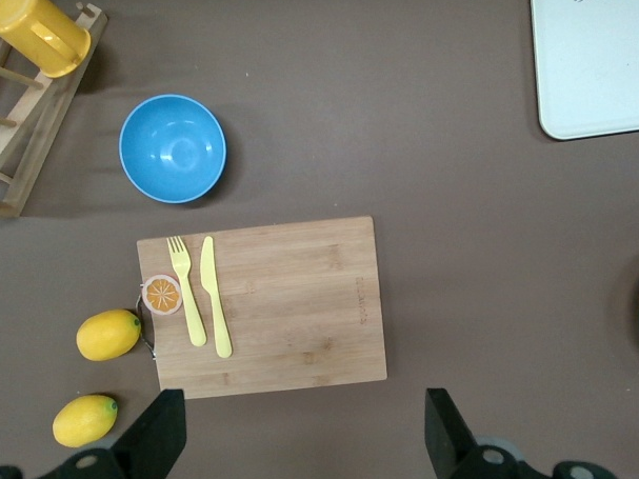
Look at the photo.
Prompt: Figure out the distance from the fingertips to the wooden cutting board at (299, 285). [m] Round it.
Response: 0.41 metres

